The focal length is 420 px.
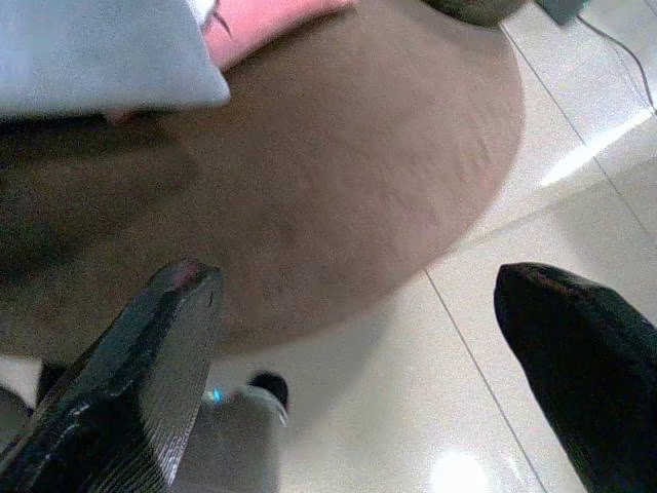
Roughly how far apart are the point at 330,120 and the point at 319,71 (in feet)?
0.178

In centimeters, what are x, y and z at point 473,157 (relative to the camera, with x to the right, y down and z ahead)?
(15.0, -8.8, 42.8)

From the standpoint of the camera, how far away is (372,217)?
0.373 meters

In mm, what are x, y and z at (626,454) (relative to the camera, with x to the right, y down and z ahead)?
(45, 31, 63)

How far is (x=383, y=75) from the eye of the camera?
1.371ft

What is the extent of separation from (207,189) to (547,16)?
46.11 inches

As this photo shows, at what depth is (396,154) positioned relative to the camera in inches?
15.44

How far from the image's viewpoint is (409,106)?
41.4 cm

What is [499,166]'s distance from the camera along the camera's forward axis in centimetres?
44.8

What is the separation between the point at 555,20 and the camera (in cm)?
111.8

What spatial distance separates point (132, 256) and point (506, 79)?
0.452 meters

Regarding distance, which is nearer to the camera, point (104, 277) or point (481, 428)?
point (104, 277)

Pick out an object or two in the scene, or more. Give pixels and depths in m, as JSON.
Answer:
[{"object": "pale tiled floor", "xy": [492, 411], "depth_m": 0.721}]

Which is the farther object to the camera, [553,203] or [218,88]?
[553,203]

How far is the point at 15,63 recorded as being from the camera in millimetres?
216

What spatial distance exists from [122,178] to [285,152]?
13.0cm

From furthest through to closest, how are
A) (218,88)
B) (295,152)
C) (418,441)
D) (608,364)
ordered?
1. (418,441)
2. (295,152)
3. (218,88)
4. (608,364)

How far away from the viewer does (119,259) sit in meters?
0.312
